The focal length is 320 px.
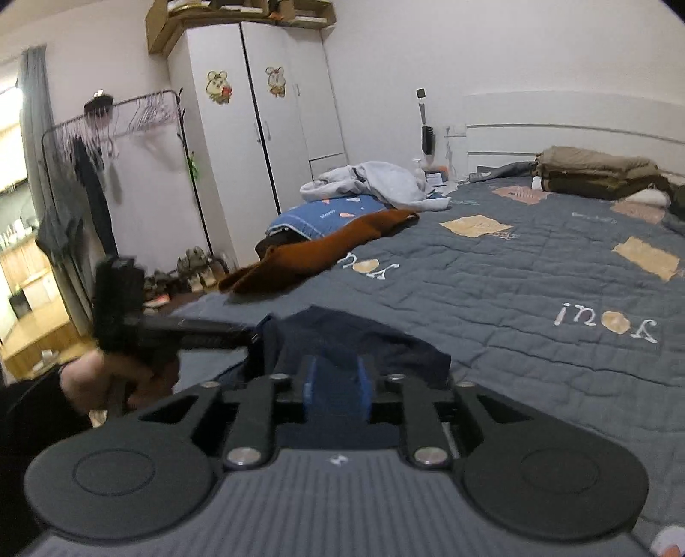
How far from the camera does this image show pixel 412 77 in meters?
1.731

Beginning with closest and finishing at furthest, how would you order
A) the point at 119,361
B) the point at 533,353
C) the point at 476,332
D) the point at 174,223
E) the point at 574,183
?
the point at 119,361, the point at 533,353, the point at 476,332, the point at 574,183, the point at 174,223

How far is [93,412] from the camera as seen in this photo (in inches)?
9.55

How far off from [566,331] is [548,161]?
3.513 feet

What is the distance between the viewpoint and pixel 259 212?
2045 millimetres

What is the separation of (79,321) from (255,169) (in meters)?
1.590

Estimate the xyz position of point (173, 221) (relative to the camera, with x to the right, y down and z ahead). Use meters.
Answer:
(-1.194, -0.480, 2.065)

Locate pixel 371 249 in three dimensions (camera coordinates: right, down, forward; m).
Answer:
(0.084, -0.095, 0.791)

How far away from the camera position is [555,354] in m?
0.355

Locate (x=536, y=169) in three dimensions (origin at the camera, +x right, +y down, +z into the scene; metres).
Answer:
(0.952, -0.570, 1.244)

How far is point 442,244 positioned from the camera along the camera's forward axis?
755mm

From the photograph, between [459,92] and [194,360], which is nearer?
[194,360]

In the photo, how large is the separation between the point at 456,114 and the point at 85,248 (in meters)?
2.558

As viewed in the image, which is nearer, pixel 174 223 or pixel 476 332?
pixel 476 332

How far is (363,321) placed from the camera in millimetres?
479

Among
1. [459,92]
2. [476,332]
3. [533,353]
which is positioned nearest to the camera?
[533,353]

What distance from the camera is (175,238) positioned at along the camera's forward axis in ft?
6.880

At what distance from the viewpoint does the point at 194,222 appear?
2161 mm

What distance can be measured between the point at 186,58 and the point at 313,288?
1892mm

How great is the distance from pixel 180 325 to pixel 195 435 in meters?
0.197

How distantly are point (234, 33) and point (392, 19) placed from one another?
3.481 ft

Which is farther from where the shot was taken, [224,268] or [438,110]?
[224,268]

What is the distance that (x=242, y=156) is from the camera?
1.870 meters
